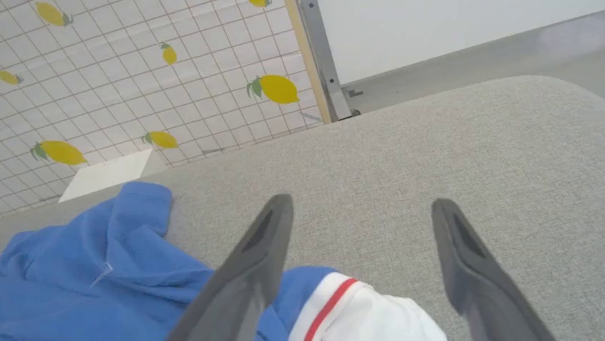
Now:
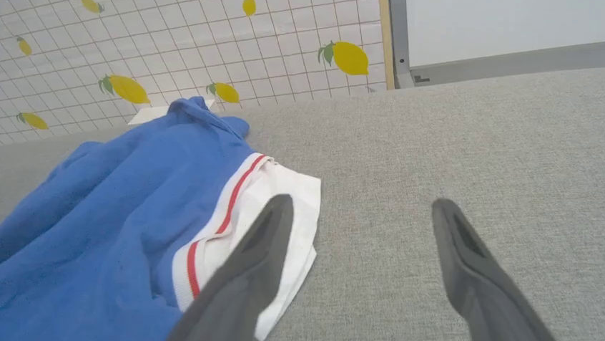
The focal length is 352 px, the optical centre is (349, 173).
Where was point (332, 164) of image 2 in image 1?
[243, 221]
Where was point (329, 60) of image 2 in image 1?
[259, 94]
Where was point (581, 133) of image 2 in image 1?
[450, 157]
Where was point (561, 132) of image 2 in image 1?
[434, 158]
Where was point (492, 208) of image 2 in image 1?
[373, 242]
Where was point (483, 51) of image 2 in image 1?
[405, 60]
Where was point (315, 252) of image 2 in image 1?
hidden
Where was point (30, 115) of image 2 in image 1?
out of view
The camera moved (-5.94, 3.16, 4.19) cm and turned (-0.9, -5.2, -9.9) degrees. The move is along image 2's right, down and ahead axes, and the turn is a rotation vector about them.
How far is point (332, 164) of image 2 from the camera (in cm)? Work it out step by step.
Match in image 1: (243, 221)
Lens distortion: small
Without the rotation = (243, 221) rotated by (0.9, 5.2, 9.9) degrees = (271, 199)
Parallax in x = 271 - 332 = -61 px
Pixels from centre = 271 - 349 = -78 px
Depth = (focal length · move right - pixels from centre · move ahead) / parallax = (352 · (-5.94) - (-78) · 4.19) / (-61) = (-2090.88 - (-326.82)) / (-61) = -1764.06 / (-61) = 28.9 cm
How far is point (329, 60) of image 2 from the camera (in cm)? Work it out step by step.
Match in image 1: (259, 94)
Lens distortion: small
Without the rotation = (259, 94) rotated by (0.9, 5.2, 9.9) degrees = (307, 78)
Parallax in x = 307 - 329 = -22 px
Pixels from centre = 307 - 349 = -42 px
Depth = (focal length · move right - pixels from centre · move ahead) / parallax = (352 · (-5.94) - (-42) · 4.19) / (-22) = (-2090.88 - (-175.98)) / (-22) = -1914.9 / (-22) = 87.0 cm
